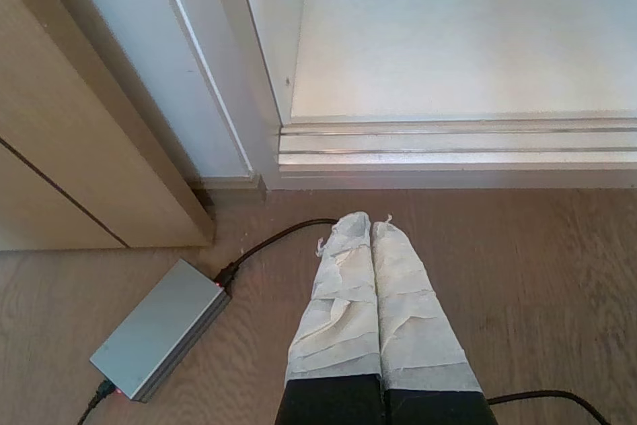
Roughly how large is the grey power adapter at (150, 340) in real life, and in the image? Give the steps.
True span ≈ 20.5 cm
Edge pixels: (114, 384), (204, 276)
Apparent span = √((204 - 114)² + (384 - 276)²) = 141 px
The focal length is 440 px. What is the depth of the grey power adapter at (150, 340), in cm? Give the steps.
Distance = focal length · true span / apparent span = 440 · 20.5 / 141 = 64.0 cm
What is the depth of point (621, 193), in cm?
78.0
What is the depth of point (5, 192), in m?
0.610
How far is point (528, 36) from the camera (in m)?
0.848
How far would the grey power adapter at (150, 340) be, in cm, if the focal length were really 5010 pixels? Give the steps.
Distance = focal length · true span / apparent span = 5010 · 20.5 / 141 = 728.4 cm
